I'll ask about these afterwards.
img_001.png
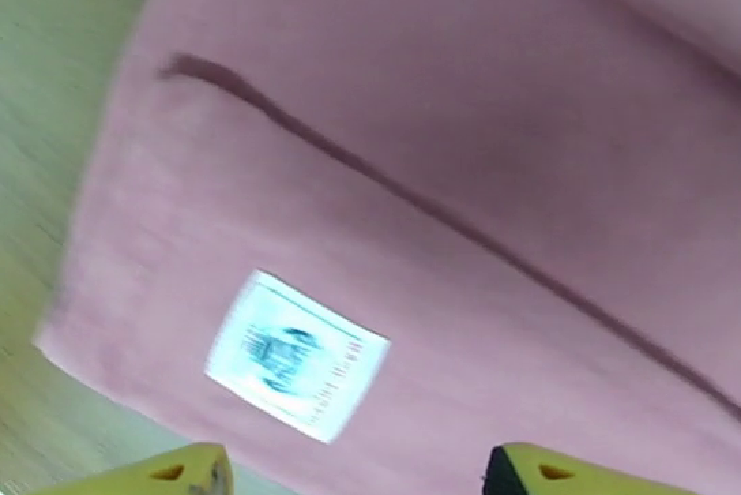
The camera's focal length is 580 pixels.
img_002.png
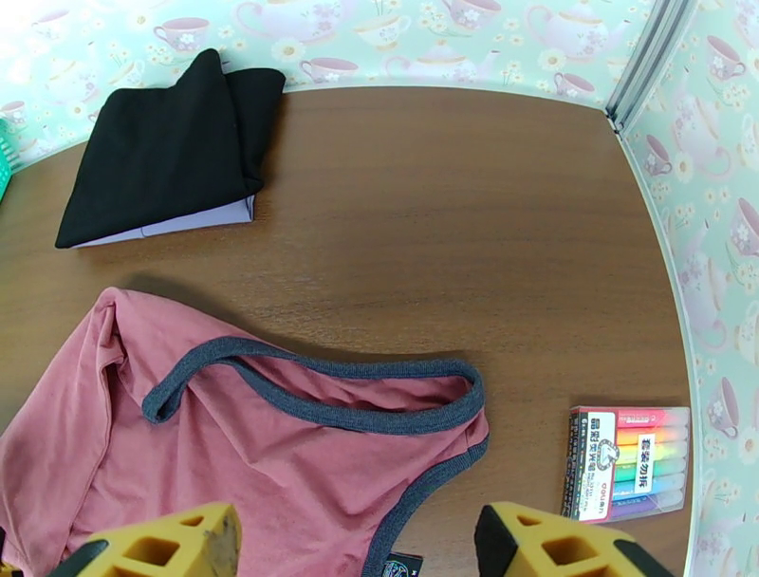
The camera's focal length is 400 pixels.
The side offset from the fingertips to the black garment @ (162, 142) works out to 20.0 centimeters to the left.
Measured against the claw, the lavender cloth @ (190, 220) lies left.
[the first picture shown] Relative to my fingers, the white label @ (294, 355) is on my left.
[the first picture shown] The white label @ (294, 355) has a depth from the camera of 16.6 centimeters.
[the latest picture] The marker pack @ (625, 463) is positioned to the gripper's right.
